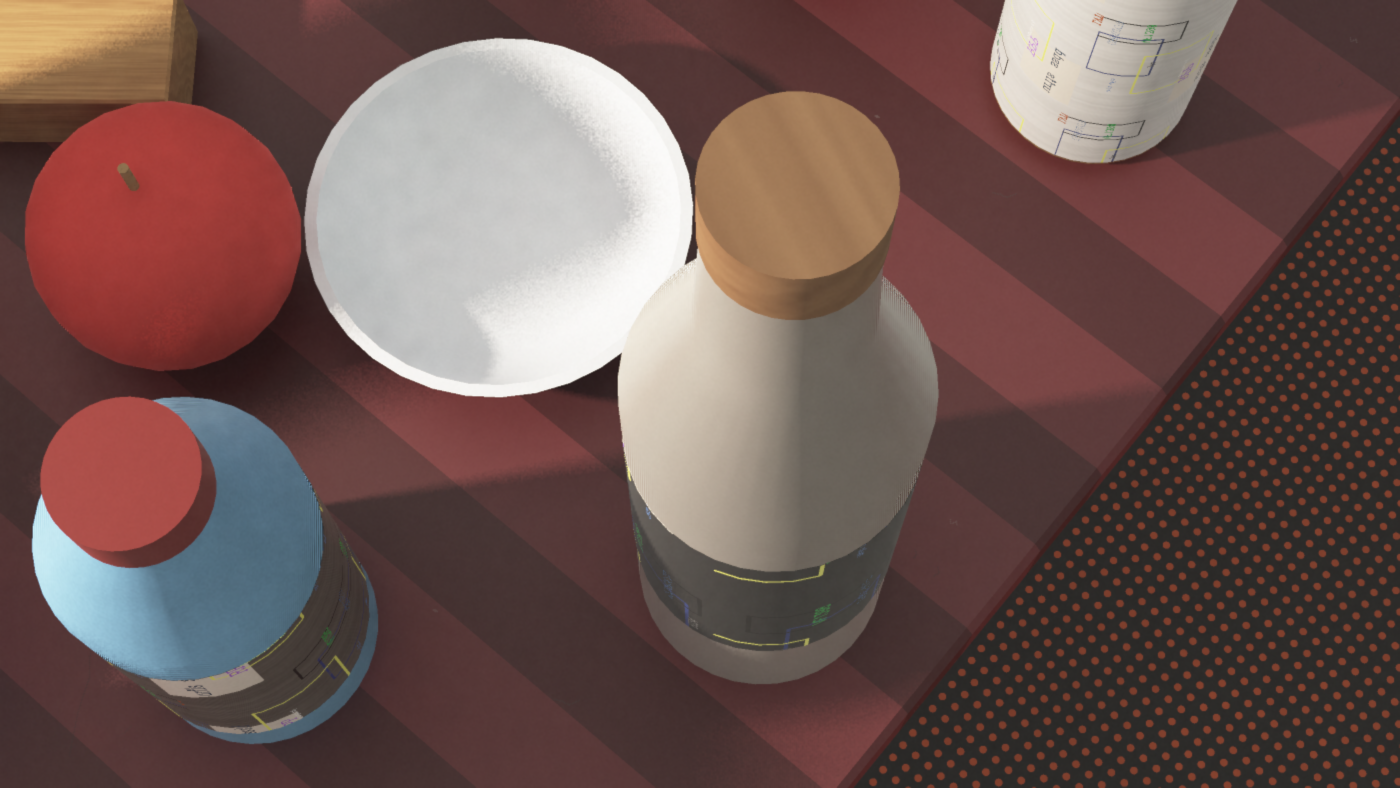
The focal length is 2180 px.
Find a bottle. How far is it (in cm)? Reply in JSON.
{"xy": [203, 566], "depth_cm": 42.2}
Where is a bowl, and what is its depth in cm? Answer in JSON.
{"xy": [496, 216], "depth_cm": 56.3}
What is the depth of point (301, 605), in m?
0.451
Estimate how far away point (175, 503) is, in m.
0.404
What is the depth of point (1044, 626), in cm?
118.4
